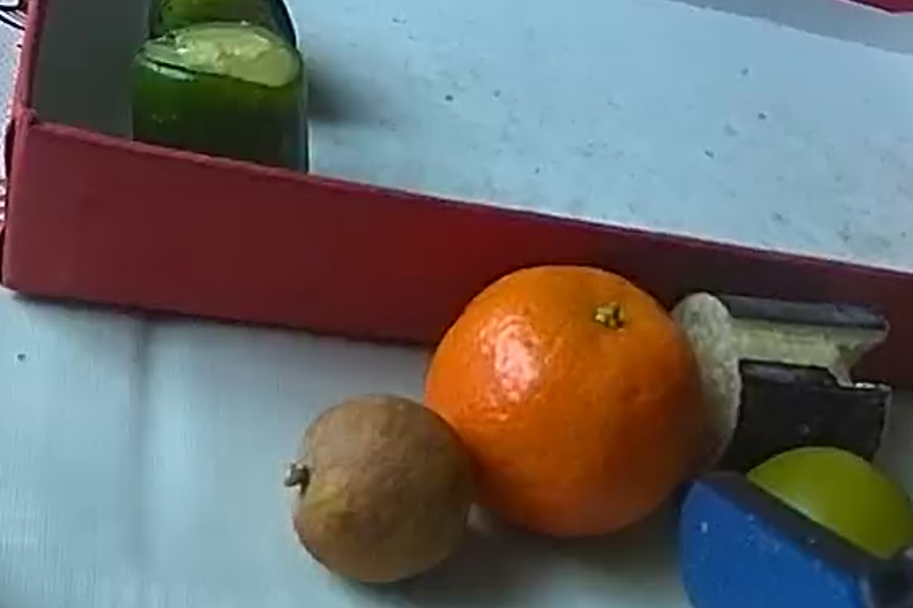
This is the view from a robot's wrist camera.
Which side of the brown fruit at <378, 479>, left or right from the camera's view, can a gripper come in from sideways with no risk of bumping the big orange at <566, 377>?
left
If someone behind the camera can't find the big orange at <566, 377>, should I say check to the right or left of the brown fruit at <378, 479>?
right
Turn the image a quarter turn counterclockwise. Which of the brown fruit at <378, 479> or the big orange at <566, 377> would then be further right?
the brown fruit
